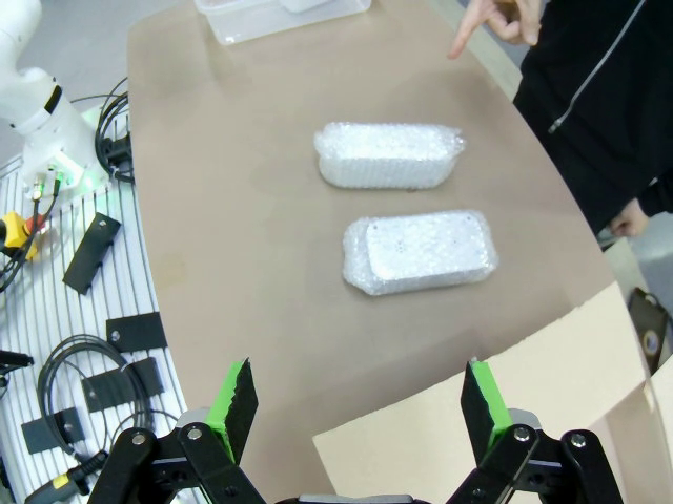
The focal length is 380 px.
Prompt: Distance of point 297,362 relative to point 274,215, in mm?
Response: 185

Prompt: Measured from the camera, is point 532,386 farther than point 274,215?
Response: no

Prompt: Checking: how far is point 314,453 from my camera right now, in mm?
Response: 386

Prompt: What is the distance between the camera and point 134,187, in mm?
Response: 657

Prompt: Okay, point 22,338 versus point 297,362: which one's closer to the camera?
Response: point 297,362

